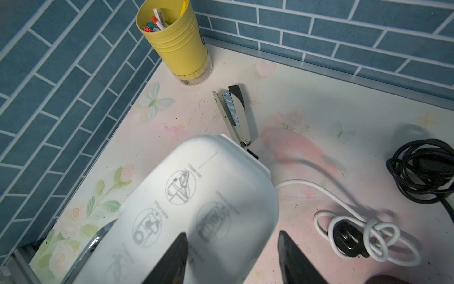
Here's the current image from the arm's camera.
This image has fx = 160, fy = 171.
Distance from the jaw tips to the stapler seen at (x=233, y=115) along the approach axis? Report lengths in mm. approx. 300 mm
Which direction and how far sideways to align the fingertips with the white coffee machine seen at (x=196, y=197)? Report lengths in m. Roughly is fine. left 0.02 m
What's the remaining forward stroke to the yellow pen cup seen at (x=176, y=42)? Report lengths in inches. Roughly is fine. approx. 12 in
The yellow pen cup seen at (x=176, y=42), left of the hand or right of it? left
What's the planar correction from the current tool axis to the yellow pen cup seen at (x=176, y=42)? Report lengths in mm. left 110 mm / up 122 mm
